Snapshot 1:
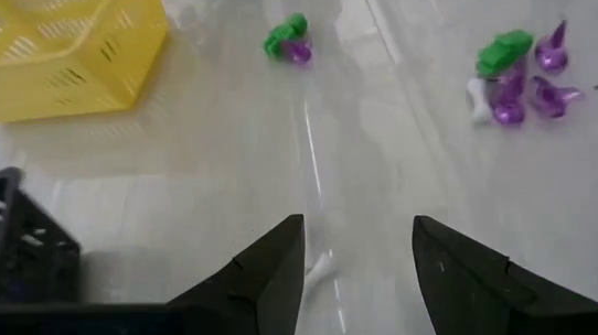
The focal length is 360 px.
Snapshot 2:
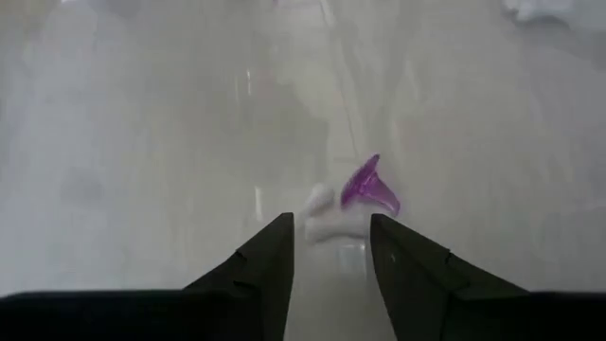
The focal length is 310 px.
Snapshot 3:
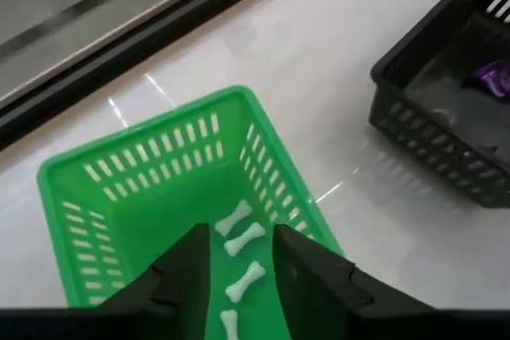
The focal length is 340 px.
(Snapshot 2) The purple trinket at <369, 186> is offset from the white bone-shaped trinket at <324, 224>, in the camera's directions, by 19mm right, 15mm up and 4mm forward.
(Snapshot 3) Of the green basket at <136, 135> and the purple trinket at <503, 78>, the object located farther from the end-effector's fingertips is the purple trinket.
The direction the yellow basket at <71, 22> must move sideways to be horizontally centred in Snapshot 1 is right.
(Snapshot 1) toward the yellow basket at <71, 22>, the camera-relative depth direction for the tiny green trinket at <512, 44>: farther
